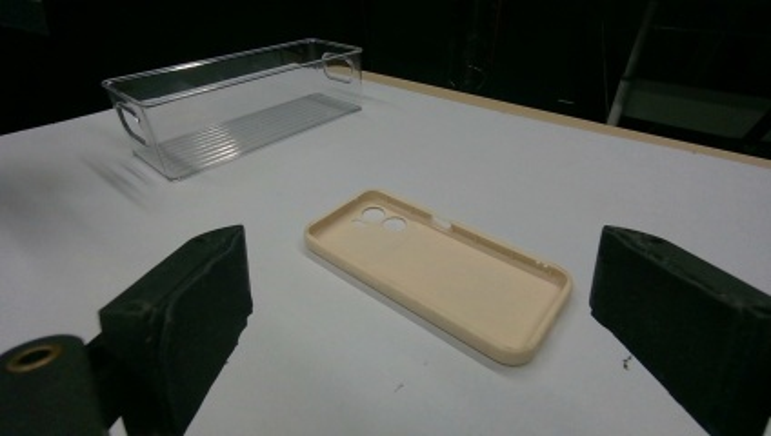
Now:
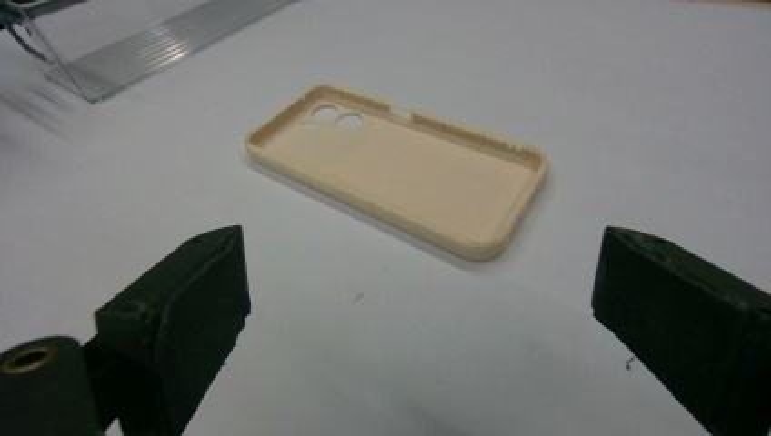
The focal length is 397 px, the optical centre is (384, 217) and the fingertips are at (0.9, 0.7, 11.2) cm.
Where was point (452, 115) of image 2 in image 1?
[486, 228]
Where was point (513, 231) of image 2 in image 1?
[542, 340]
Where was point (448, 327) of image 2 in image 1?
[482, 426]
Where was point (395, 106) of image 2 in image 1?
[436, 215]
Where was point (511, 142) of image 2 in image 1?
[539, 260]
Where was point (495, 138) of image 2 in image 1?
[525, 255]
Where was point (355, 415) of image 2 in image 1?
out of view
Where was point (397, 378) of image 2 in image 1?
out of view
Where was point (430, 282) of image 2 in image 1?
[465, 380]
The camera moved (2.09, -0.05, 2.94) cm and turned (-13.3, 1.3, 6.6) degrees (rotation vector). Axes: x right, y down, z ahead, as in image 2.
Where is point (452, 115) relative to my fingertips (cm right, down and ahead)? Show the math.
In image 1: (486, 228)
Lens distortion: small
With the camera's turn undone = (486, 228) rotated by (13.3, -1.3, -6.6) degrees = (474, 123)
Parallax in x = 474 - 452 = 22 px
Pixels from centre = 474 - 384 = 90 px
Depth = (focal length * move right - pixels from centre * move ahead) / parallax = (397 * 2.09 - 90 * 2.94) / 22 = (829.73 - 264.6) / 22 = 565.13 / 22 = 25.7 cm
Right of the camera = (x - centre x) * depth / focal length = (452 - 384) * 25.7 / 397 = 4.4 cm
Down from the camera = (y - centre y) * depth / focal length = (115 - 217) * 25.7 / 397 = -6.6 cm
Offset = (right, down, depth) - fingertips = (4.4, -6.6, 25.7) - (0.9, 0.7, 11.2) = (3.5, -7.3, 14.5) cm
Between the fingers? no
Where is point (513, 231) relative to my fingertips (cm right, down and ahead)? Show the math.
In image 1: (542, 340)
Lens distortion: small
With the camera's turn undone = (542, 340) rotated by (13.3, -1.3, -6.6) degrees = (533, 226)
Parallax in x = 533 - 513 = 20 px
Pixels from centre = 533 - 384 = 149 px
Depth = (focal length * move right - pixels from centre * move ahead) / parallax = (397 * 2.09 - 149 * 2.94) / 20 = (829.73 - 438.06) / 20 = 391.67 / 20 = 19.6 cm
Right of the camera = (x - centre x) * depth / focal length = (513 - 384) * 19.6 / 397 = 6.4 cm
Down from the camera = (y - centre y) * depth / focal length = (231 - 217) * 19.6 / 397 = 0.7 cm
Offset = (right, down, depth) - fingertips = (6.4, 0.7, 19.6) - (0.9, 0.7, 11.2) = (5.5, 0.0, 8.4) cm
Between the fingers? no
